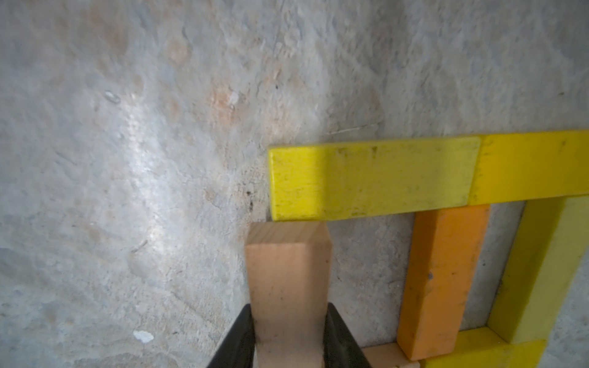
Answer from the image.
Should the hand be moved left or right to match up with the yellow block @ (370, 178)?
right

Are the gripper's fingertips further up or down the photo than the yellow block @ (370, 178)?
down

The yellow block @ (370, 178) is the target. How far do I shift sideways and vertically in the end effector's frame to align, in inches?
right: 1.4 in / up: 2.2 in

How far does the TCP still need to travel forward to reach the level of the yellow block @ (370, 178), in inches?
approximately 0.7 in

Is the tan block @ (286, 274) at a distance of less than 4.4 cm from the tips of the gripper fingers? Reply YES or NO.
YES

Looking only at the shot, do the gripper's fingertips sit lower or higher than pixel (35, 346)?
higher

